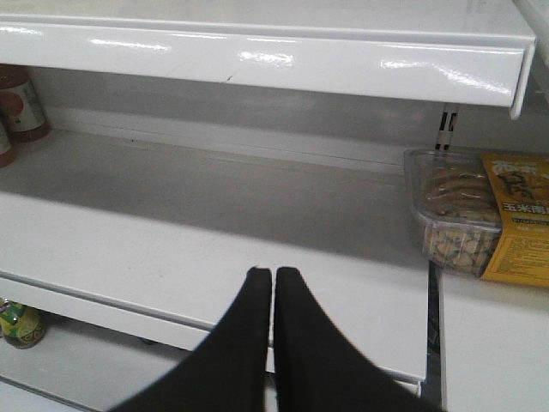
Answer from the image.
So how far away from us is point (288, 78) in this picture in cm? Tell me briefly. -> It's 25.6 centimetres away.
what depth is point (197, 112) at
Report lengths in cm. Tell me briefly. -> Maybe 72.8 centimetres.
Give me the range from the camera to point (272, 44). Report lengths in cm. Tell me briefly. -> I'd say 25.2 centimetres.
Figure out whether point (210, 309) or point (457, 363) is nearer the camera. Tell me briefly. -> Point (457, 363) sits closer.
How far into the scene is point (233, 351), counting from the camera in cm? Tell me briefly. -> I'd estimate 7.5 centimetres.
